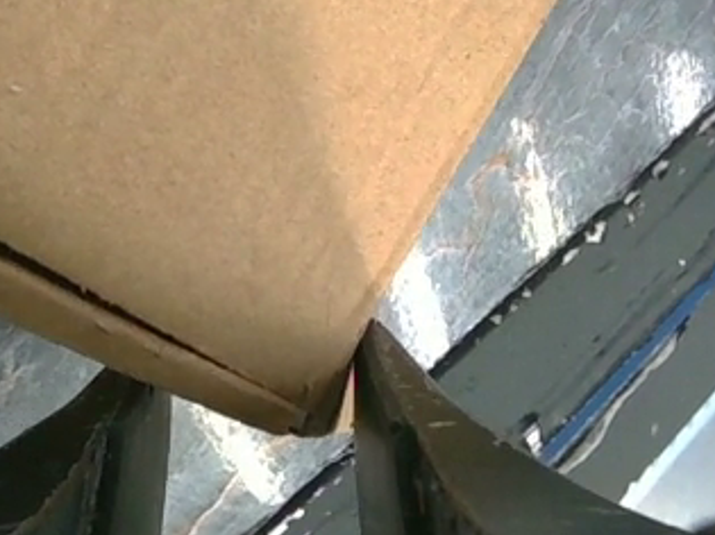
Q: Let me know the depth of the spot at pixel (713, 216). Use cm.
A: 30 centimetres
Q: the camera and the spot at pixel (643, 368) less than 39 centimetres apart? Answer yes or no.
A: yes
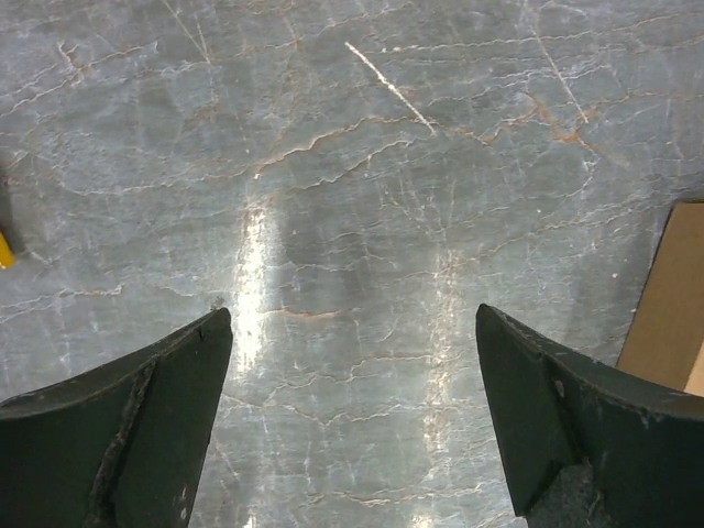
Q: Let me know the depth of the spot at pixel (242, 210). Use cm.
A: 24 centimetres
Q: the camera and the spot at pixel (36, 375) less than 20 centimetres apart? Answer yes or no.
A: no
